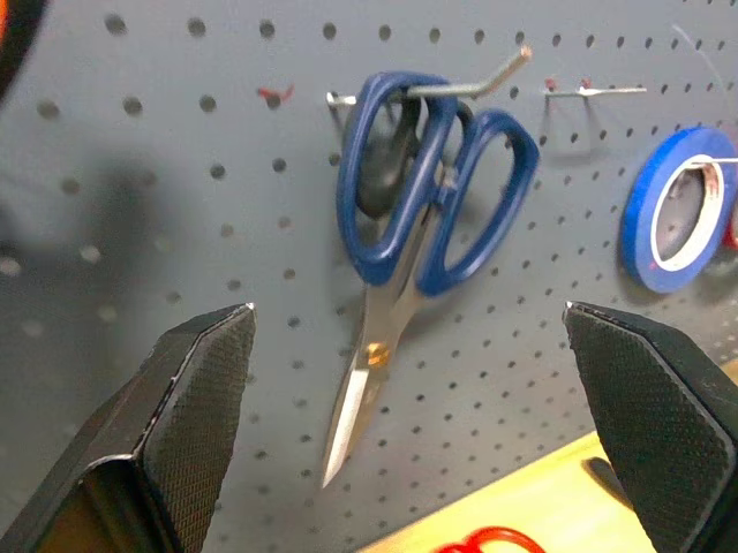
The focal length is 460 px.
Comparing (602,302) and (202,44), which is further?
(602,302)

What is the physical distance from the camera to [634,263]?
30.5 cm

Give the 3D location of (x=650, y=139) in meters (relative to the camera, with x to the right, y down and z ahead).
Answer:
(0.178, -0.089, 0.279)

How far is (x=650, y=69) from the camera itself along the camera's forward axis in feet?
0.84

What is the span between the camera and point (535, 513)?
1.060ft

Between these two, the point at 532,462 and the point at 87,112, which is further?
the point at 532,462

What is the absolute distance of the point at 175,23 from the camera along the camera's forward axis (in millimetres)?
153

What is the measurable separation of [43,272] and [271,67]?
0.372ft

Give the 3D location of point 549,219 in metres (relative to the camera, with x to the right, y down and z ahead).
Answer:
(0.108, -0.037, 0.266)

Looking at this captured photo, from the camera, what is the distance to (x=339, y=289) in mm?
216

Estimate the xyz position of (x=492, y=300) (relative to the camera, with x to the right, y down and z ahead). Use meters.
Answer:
(0.075, 0.011, 0.271)

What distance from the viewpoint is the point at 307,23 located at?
0.17 metres

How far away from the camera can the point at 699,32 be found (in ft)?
0.86

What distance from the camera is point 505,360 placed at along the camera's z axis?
11.80 inches

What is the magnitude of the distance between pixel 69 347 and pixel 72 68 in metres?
0.10

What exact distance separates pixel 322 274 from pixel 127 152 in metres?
0.09

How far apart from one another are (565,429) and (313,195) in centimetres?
30.2

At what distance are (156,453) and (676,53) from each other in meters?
0.33

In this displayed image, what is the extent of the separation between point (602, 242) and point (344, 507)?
0.24m

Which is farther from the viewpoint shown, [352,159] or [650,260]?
[650,260]

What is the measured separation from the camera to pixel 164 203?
17.2 centimetres

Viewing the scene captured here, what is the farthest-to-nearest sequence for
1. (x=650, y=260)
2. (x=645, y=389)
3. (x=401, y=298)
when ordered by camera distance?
(x=650, y=260)
(x=401, y=298)
(x=645, y=389)

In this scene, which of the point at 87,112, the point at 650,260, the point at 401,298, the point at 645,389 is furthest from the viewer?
the point at 650,260
